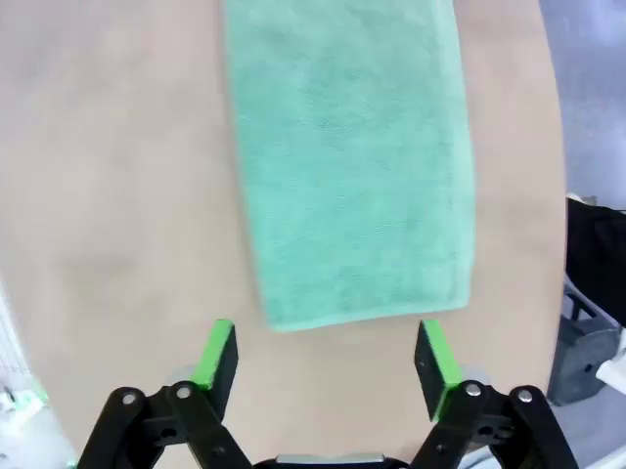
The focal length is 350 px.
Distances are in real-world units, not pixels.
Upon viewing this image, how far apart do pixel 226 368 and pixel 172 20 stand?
10.70 inches

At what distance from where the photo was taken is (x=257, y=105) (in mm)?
252

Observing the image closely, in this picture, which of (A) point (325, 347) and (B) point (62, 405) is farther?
(B) point (62, 405)

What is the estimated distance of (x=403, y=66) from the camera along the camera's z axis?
0.245 metres

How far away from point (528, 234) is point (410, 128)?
0.143 m

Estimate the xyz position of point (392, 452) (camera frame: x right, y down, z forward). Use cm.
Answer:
(8.2, 22.2, 32.3)

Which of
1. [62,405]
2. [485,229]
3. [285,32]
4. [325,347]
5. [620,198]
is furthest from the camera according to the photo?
[620,198]

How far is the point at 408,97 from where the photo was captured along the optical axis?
0.821 ft

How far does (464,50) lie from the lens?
242 millimetres

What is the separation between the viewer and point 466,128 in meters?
0.256

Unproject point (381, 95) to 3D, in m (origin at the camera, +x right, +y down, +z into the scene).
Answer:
(0.051, -0.112, 0.250)

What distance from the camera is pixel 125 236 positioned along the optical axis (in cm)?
27.6

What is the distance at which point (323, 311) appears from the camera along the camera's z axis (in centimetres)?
28.8

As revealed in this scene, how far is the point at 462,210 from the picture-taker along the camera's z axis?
270 mm

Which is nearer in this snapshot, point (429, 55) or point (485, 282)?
point (429, 55)

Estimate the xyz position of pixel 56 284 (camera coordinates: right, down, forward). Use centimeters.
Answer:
(-26.1, 4.3, 28.7)

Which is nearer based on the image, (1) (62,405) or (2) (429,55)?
(2) (429,55)

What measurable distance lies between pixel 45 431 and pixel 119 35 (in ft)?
2.068

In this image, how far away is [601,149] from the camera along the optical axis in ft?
3.615

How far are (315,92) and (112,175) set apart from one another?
182mm

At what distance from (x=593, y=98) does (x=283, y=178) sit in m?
1.532

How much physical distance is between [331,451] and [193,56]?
1.280 ft

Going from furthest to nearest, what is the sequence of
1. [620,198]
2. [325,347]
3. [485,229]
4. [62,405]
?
1. [620,198]
2. [62,405]
3. [325,347]
4. [485,229]
